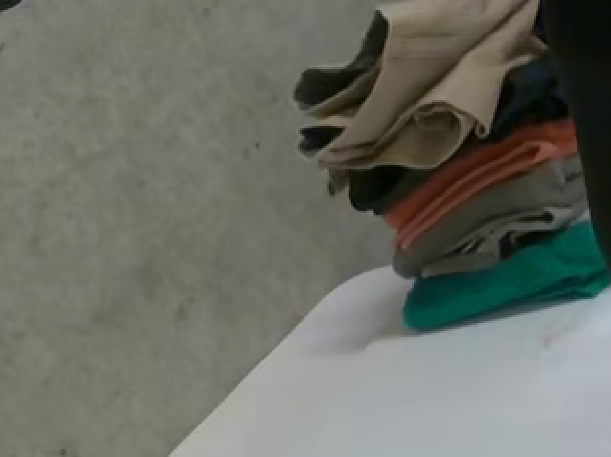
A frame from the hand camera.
(1) Tell me the distance from the viewpoint to the surface at (499,392). [cm]
Solution: roughly 55.9 cm
(2) What's the z-distance of the surface at (133,162) from the camera (cm)?
Solution: roughly 84.4 cm
(3) For the surface at (255,54) and the surface at (479,324), whose distance to the camera is larger?
Solution: the surface at (255,54)
(4) The surface at (133,162) to the surface at (261,326), how far (cm)?
Solution: roughly 24.6 cm
(5) For this image, determine the depth of the surface at (272,182). [cm]
Solution: roughly 98.6 cm
